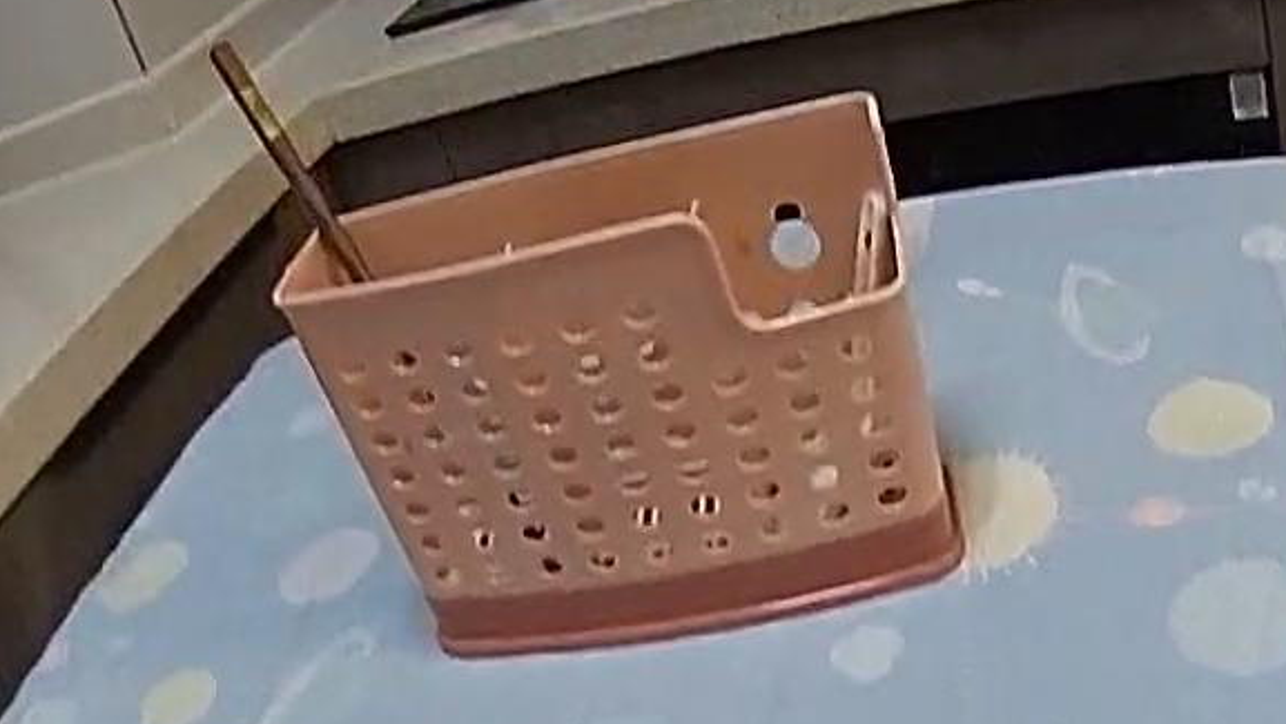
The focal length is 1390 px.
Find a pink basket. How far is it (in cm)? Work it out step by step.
Position in the image: (611, 399)
Edges: (359, 457), (913, 333)
Apparent span = sqrt((913 - 359)**2 + (457 - 333)**2) = 568 px
Real span ~ 17.8 cm
Depth = focal length * real span / apparent span = 1390 * 17.8 / 568 = 43.6 cm
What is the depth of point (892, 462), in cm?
42.7
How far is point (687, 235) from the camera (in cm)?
37.1
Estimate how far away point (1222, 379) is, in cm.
48.9
